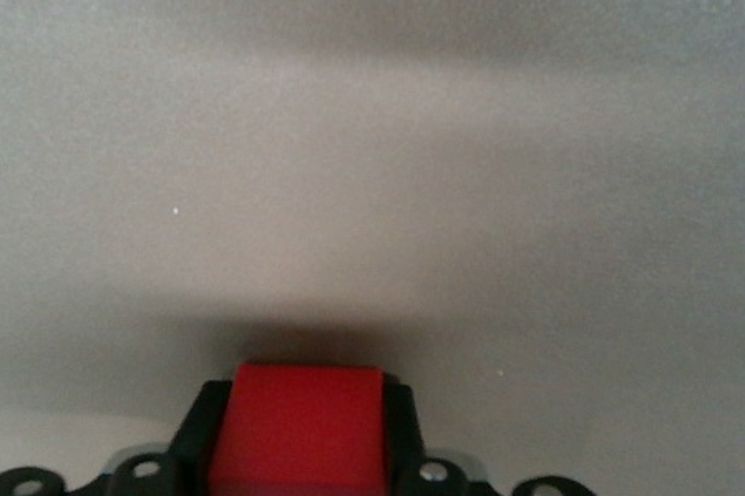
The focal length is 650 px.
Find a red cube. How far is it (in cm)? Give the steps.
Pixel: (301, 473)
Edge pixels: (206, 475), (385, 482)
Size in the image = sqrt((385 - 206)**2 + (482 - 475)**2) = 179 px
Actual size ~ 3.5 cm
Depth = focal length * actual size / size in the image = 650 * 3.5 / 179 = 12.7 cm
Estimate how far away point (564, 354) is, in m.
0.151
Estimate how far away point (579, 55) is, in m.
0.122
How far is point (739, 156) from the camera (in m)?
0.128
